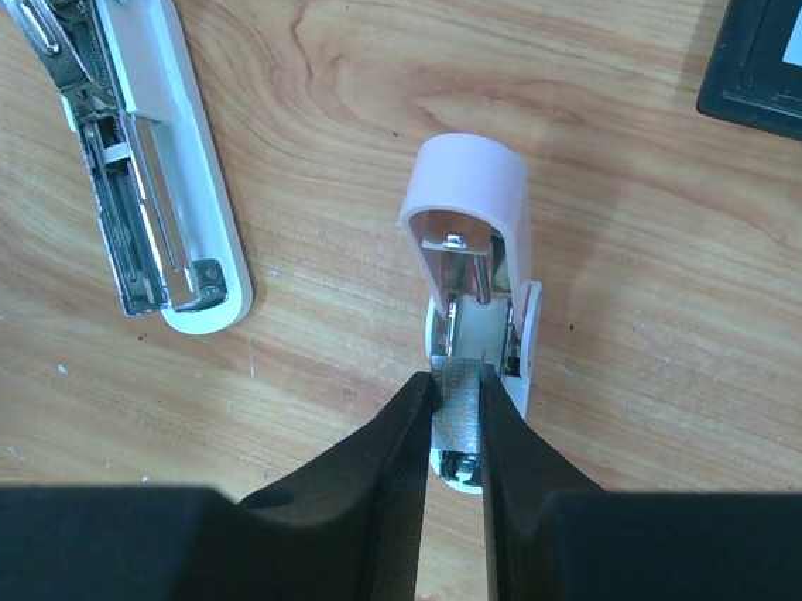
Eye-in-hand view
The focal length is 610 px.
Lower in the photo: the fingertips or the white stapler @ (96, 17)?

The fingertips

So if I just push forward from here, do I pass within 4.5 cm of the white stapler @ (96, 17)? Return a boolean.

False

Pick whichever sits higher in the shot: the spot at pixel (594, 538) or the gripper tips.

The gripper tips

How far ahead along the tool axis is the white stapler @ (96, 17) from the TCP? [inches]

3.0

